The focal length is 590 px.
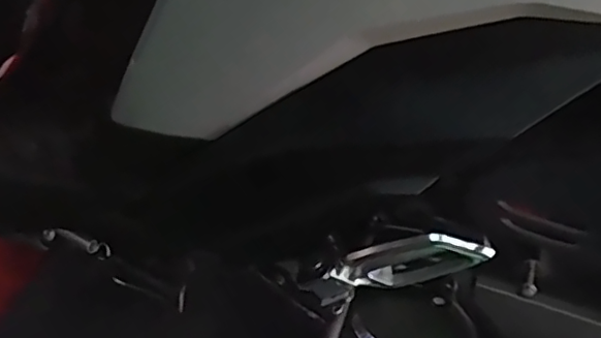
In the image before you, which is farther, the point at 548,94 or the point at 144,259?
the point at 144,259

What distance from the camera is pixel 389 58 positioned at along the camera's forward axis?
1.153 ft

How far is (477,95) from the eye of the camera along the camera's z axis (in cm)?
34.3

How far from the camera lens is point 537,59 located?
326mm

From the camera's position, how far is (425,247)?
1.208 ft

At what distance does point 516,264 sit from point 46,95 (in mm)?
496

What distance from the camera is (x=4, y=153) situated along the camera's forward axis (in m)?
0.60

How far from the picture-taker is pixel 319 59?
1.173 feet

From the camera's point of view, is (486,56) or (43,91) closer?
(486,56)

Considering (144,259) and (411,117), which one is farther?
(144,259)

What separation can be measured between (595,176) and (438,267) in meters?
0.12

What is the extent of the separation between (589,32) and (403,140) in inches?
4.34

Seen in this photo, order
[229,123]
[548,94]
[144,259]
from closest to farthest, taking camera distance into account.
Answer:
[548,94], [229,123], [144,259]

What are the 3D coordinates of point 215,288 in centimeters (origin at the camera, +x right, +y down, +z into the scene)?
(-12.2, 16.9, 83.6)

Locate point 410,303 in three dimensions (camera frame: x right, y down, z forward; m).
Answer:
(0.083, 0.103, 0.473)

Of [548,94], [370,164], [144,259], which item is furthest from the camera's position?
[144,259]

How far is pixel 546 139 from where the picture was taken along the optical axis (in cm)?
41.4

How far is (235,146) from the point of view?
0.43 meters

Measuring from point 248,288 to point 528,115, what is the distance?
579 millimetres

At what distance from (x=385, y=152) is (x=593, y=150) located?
0.460ft

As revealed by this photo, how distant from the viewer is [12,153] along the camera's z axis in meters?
0.60

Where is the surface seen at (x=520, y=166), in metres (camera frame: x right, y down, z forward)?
(0.149, -0.002, 0.424)

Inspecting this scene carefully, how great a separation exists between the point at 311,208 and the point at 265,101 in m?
0.08
